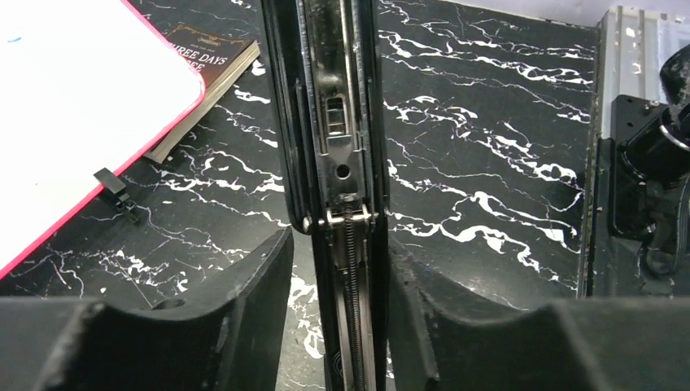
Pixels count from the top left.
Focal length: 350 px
* **the surface at 377,349 distance from the surface at 605,265:** 316 mm
* **the surface at 588,79 depth:** 453 mm
* **more distant of the surface at 377,349 / the surface at 581,191:** The surface at 581,191
* **the surface at 204,263 depth (from camera):** 341 mm
* **point-to-point distance the surface at 414,364–the surface at 588,79:** 521 mm
* **closer to camera (the surface at 225,199 vs the surface at 414,364):** The surface at 414,364
